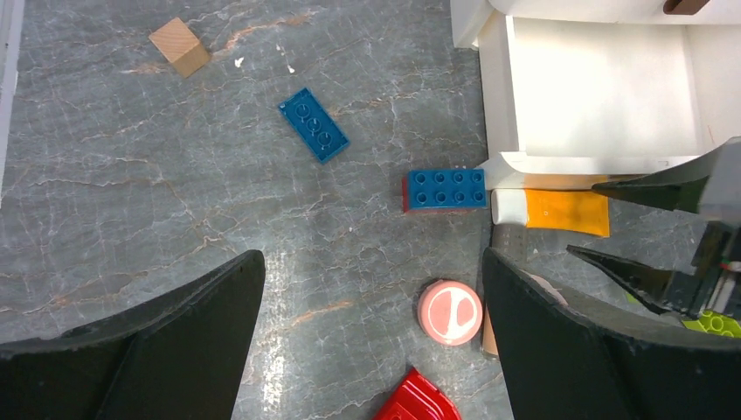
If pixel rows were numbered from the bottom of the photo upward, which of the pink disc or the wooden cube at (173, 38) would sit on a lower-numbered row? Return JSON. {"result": "the pink disc"}
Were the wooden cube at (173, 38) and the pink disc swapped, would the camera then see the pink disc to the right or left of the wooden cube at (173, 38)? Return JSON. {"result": "left"}
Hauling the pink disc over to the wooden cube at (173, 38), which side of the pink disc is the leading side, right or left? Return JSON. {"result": "left"}
